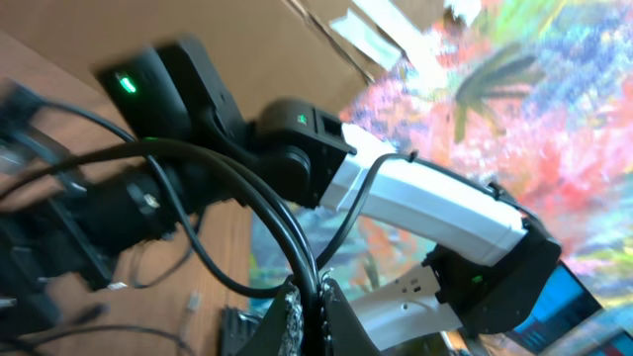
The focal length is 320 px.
**Question:** The surface at (170, 208) to the surface at (124, 52), how far (inches)?
**Answer:** It comes to 24.0 inches.

**Question:** The surface at (90, 194) is how far from the camera (inches)?
**Answer:** I'd estimate 8.4 inches.

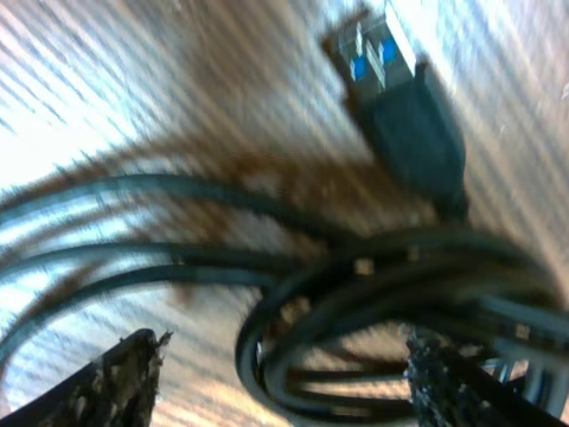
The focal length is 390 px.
**Question:** The surface at (545, 52) to the surface at (53, 352), how far (inches)?
**Answer:** It comes to 5.8 inches.

**Question:** The surface at (53, 352) is how far from the camera (inches)?
**Answer:** I'd estimate 4.4 inches.

